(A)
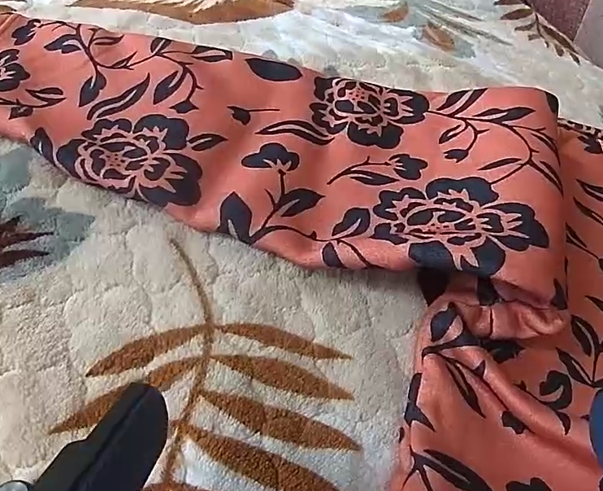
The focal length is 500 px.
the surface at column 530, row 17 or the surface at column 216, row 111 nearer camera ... surface at column 216, row 111
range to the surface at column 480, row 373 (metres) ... 0.172
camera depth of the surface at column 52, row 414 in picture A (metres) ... 0.145
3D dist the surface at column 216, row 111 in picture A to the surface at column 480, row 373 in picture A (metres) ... 0.177
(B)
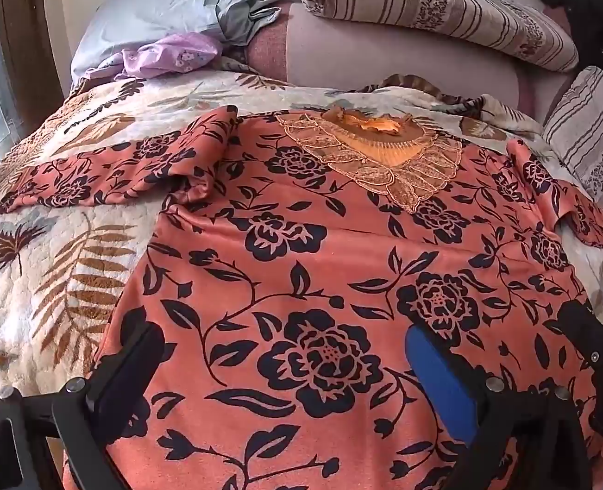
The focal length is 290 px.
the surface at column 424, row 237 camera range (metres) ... 0.255
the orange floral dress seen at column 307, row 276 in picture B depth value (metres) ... 0.213
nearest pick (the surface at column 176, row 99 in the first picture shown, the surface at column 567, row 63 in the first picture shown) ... surface at column 176, row 99 in the first picture shown
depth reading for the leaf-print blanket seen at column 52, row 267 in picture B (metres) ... 0.193
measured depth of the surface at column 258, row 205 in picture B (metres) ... 0.271
